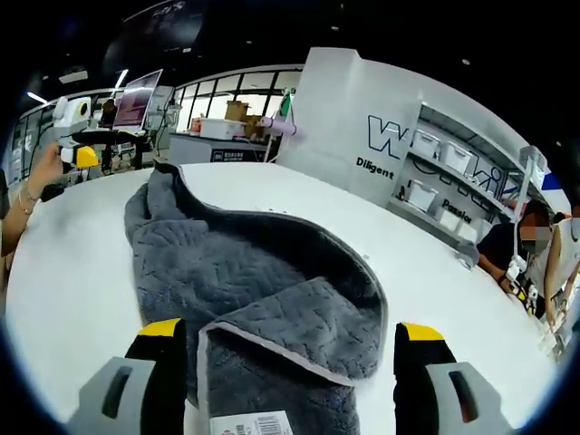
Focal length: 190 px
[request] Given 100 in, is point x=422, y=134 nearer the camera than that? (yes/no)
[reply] yes
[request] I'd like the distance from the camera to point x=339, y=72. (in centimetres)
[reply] 205.2 cm
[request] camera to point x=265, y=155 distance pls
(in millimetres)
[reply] 2600 mm
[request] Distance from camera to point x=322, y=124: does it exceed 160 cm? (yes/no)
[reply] yes
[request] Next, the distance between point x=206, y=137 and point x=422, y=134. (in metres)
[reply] 2.511 m
